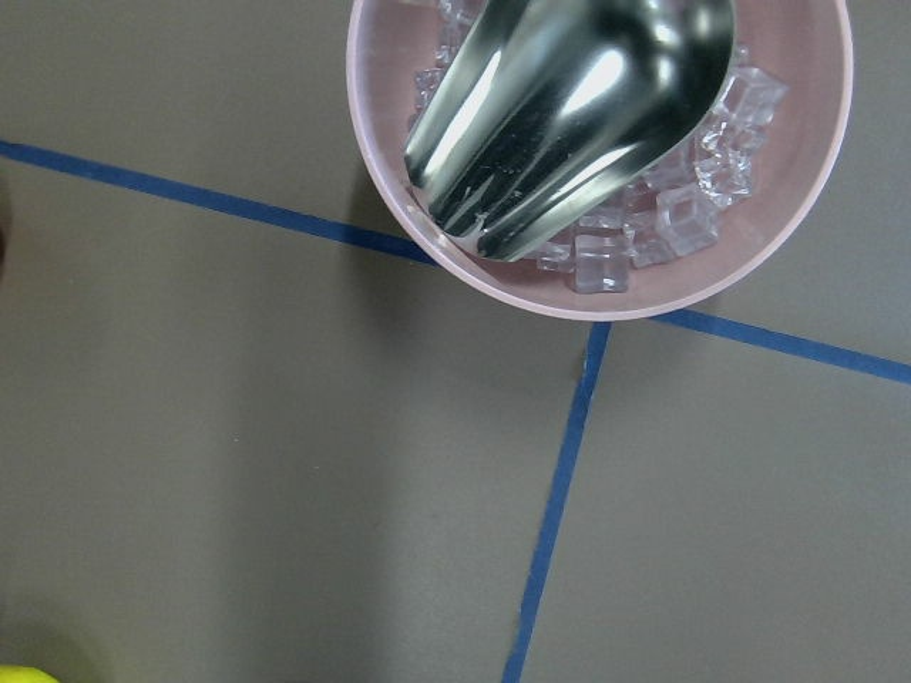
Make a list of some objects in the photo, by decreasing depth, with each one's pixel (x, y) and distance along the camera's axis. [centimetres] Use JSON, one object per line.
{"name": "clear ice cube", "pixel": [451, 36], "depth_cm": 31.6}
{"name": "clear ice cube", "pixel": [426, 81], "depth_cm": 31.3}
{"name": "clear ice cube", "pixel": [648, 246], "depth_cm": 31.1}
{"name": "clear ice cube", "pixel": [601, 261], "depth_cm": 31.0}
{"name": "clear ice cube", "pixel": [555, 255], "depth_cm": 30.9}
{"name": "clear ice cube", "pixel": [605, 215], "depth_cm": 30.9}
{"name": "clear ice cube", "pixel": [636, 197], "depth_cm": 30.7}
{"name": "clear ice cube", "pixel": [742, 54], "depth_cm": 30.7}
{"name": "clear ice cube", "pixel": [719, 135], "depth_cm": 30.5}
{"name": "clear ice cube", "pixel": [676, 168], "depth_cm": 30.5}
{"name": "clear ice cube", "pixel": [726, 181], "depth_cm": 30.4}
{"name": "clear ice cube", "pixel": [686, 219], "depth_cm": 30.4}
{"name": "clear ice cube", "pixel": [750, 96], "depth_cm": 30.0}
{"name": "pink bowl", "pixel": [807, 44], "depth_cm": 28.2}
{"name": "metal ice scoop", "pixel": [545, 110], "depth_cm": 28.1}

